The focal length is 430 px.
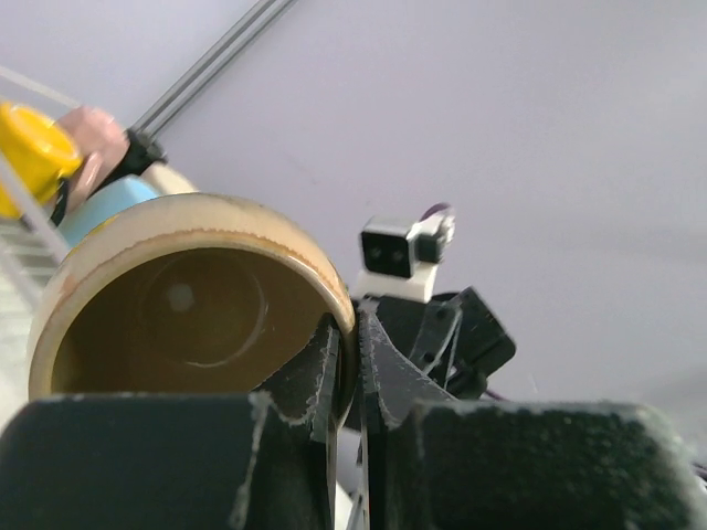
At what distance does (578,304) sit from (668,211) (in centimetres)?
18.7

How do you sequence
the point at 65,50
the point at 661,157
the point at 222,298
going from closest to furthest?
the point at 222,298 < the point at 65,50 < the point at 661,157

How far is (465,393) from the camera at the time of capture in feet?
1.164

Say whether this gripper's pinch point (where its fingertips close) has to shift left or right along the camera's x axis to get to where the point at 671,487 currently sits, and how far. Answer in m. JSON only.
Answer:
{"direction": "right", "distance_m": 0.022}

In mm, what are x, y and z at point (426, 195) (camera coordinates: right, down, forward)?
(117, -118, 699)

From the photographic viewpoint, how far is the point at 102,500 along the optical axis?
3.0 cm

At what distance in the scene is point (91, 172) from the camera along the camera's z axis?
0.487 meters

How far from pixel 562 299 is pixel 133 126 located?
30.36 inches

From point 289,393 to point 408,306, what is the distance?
0.231m

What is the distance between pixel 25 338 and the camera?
410 mm

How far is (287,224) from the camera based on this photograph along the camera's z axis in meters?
0.130

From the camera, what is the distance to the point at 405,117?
702 mm

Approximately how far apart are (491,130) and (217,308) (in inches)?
24.32

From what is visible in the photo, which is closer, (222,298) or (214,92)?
(222,298)

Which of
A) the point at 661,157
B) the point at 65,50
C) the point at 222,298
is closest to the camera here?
the point at 222,298

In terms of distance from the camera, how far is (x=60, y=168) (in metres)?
0.427

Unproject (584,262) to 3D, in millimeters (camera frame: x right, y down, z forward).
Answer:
(352, -11, 657)

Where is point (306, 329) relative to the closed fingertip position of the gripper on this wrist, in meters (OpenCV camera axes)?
(-0.018, 0.005, 0.018)

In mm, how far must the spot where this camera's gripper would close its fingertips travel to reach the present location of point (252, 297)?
51

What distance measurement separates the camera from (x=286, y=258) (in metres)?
0.117

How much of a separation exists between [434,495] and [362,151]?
28.08 inches

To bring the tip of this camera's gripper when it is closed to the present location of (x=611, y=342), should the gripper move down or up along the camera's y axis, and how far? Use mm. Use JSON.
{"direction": "down", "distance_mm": 94}

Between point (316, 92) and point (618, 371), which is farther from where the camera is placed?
point (316, 92)

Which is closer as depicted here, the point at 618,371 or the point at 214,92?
the point at 618,371

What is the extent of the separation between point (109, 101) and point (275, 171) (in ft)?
0.899

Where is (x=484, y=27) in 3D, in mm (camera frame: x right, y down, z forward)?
(205, -382, 676)

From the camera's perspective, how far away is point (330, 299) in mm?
124
